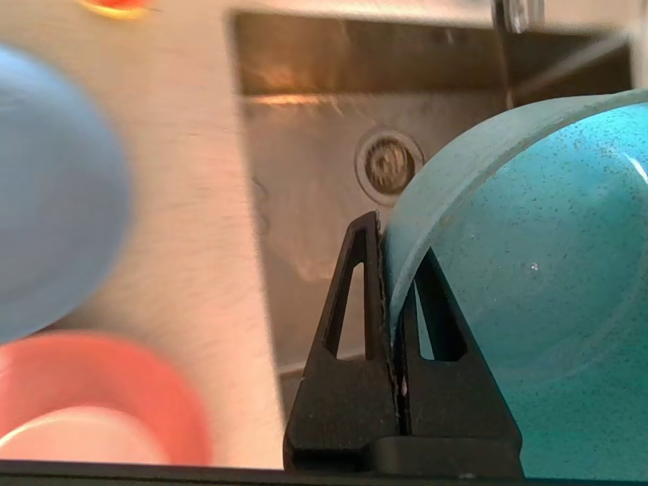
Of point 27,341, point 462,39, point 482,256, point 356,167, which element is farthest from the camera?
point 356,167

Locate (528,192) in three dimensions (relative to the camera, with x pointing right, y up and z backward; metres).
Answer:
(0.072, 0.018, -0.152)

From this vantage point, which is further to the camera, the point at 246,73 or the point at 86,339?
the point at 246,73

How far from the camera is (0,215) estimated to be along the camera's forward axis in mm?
298

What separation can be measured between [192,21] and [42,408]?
0.982 feet

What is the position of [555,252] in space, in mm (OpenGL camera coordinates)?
(88, -4, -163)

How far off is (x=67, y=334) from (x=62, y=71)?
7.15 inches

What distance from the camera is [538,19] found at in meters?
0.470

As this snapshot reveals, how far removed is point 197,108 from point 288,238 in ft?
0.909

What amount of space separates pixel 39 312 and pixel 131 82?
0.572 ft

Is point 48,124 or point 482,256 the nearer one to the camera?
point 482,256

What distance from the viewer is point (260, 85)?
0.543 metres

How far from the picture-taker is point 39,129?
0.303m

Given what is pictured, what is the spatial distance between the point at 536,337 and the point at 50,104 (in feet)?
1.069

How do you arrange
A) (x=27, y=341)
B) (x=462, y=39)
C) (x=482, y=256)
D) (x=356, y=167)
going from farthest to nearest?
(x=356, y=167) > (x=462, y=39) > (x=27, y=341) > (x=482, y=256)

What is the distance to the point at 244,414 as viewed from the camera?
361mm

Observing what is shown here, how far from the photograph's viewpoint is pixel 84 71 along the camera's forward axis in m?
0.318

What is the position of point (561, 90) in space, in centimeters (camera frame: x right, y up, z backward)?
(34.8, 22.3, -62.9)

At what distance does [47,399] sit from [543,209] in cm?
32.2

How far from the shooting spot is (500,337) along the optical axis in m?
0.174

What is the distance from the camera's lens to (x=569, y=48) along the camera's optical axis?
559 millimetres

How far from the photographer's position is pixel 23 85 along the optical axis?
11.82 inches

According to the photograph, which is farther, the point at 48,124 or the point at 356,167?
the point at 356,167
